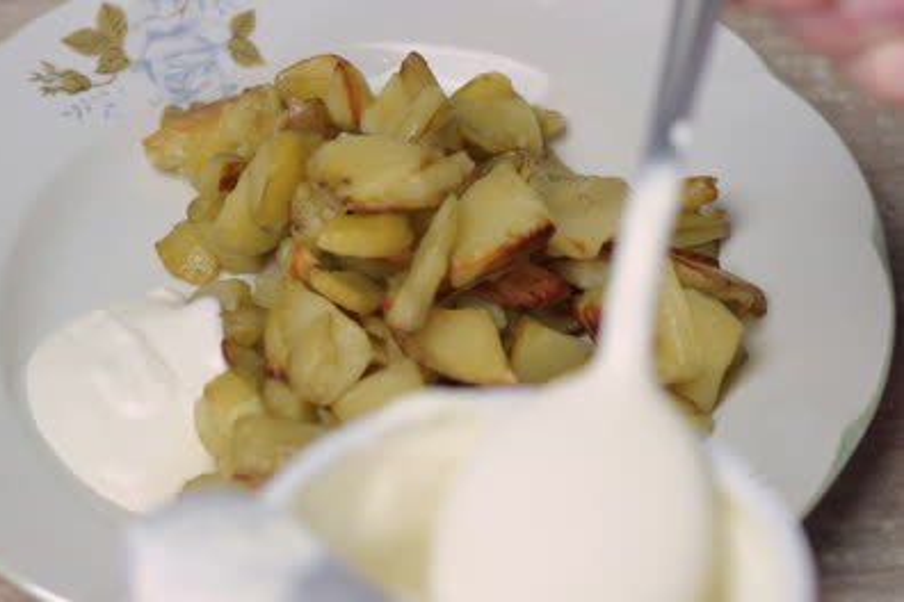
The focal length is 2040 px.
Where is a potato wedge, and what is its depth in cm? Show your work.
Location: (425, 270)
Edge pixels: (400, 329), (455, 199)
Apparent size = sqrt((455 - 400)^2 + (329 - 199)^2) = 141 px
Actual size: about 3.2 cm
Depth = focal length * actual size / apparent size = 2040 * 3.2 / 141 = 46.3 cm
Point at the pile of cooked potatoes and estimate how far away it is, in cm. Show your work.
Location: (409, 251)
Edge pixels: (163, 238), (761, 293)
Apparent size = sqrt((761 - 163)^2 + (293 - 238)^2) = 601 px
Actual size: about 13.9 cm
Depth = focal length * actual size / apparent size = 2040 * 13.9 / 601 = 47.2 cm
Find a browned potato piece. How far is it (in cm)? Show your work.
Location: (386, 174)
Edge pixels: (309, 167), (464, 179)
Apparent size = sqrt((464 - 309)^2 + (179 - 167)^2) = 155 px
Actual size: about 3.6 cm
Depth = focal length * actual size / apparent size = 2040 * 3.6 / 155 = 47.4 cm
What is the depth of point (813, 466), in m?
0.430
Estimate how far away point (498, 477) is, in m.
0.310
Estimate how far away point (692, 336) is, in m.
0.457
